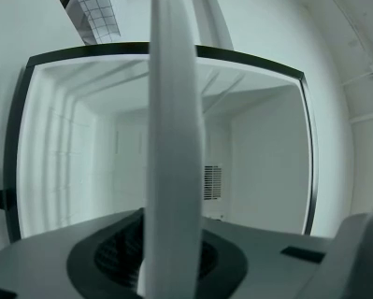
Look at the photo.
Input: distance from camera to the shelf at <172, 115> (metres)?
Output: 0.072 m
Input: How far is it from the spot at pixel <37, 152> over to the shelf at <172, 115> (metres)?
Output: 0.203 m
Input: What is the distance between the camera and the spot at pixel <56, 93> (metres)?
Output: 0.149 m
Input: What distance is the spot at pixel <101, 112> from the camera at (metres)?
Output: 0.286 m
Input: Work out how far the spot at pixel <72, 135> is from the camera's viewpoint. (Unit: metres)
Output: 0.213 m
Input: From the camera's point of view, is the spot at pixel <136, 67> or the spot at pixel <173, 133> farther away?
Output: the spot at pixel <136, 67>
